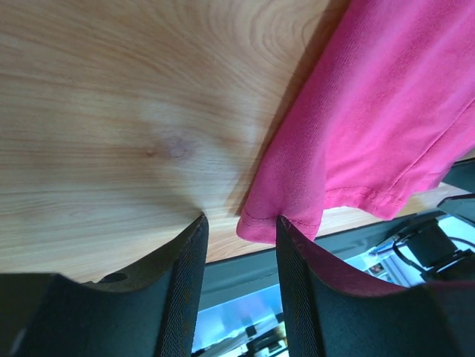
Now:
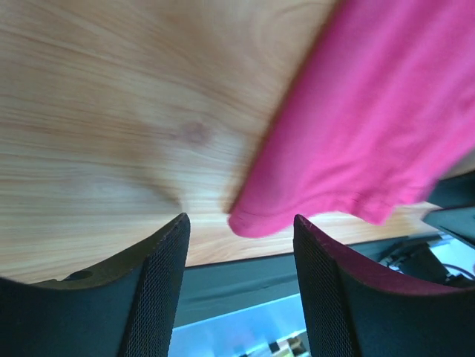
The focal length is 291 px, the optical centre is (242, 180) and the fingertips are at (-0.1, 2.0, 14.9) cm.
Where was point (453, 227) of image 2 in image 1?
[469, 216]
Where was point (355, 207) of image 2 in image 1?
[364, 201]
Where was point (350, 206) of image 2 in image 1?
[358, 200]
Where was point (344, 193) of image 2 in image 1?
[352, 188]
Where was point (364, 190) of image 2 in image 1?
[373, 185]
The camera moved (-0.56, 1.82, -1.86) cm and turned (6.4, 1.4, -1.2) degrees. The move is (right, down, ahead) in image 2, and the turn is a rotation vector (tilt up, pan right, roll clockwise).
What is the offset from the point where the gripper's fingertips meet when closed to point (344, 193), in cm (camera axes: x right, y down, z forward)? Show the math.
Same point in image 1: (352, 188)
Lens distortion: small
Without the rotation = (352, 188) rotated by (-6.4, -1.4, 1.2) degrees = (344, 223)
Parallax in y = 223 - 193 = 30 px
Pixels from centre = 223 - 180 = 43 px
Depth = (focal length · move down - pixels from centre · move ahead) / parallax = (291 · 1.82 - 43 · (-1.86)) / 30 = (529.62 - (-79.98)) / 30 = 609.6 / 30 = 20.3 cm
Right of the camera = (x - centre x) · depth / focal length = (344 - 242) · 20.3 / 291 = 7.1 cm
Down from the camera = (y - centre y) · depth / focal length = (193 - 180) · 20.3 / 291 = 0.9 cm
Offset = (right, down, depth) - fingertips = (7.1, 0.9, 20.3) - (-0.1, 2.0, 14.9) = (7.2, -1.1, 5.4) cm
Between the fingers? no
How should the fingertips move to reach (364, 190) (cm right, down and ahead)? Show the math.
Same point in image 1: (373, 185)
Lens distortion: small
Without the rotation = (373, 185) rotated by (-6.4, -1.4, 1.2) degrees = (365, 220)
Parallax in y = 220 - 190 = 30 px
Pixels from centre = 220 - 180 = 40 px
Depth = (focal length · move down - pixels from centre · move ahead) / parallax = (291 · 1.82 - 40 · (-1.86)) / 30 = (529.62 - (-74.4)) / 30 = 604.02 / 30 = 20.1 cm
Right of the camera = (x - centre x) · depth / focal length = (364 - 242) · 20.1 / 291 = 8.4 cm
Down from the camera = (y - centre y) · depth / focal length = (190 - 180) · 20.1 / 291 = 0.7 cm
Offset = (right, down, depth) - fingertips = (8.4, 0.7, 20.1) - (-0.1, 2.0, 14.9) = (8.5, -1.3, 5.2) cm
Between the fingers? no
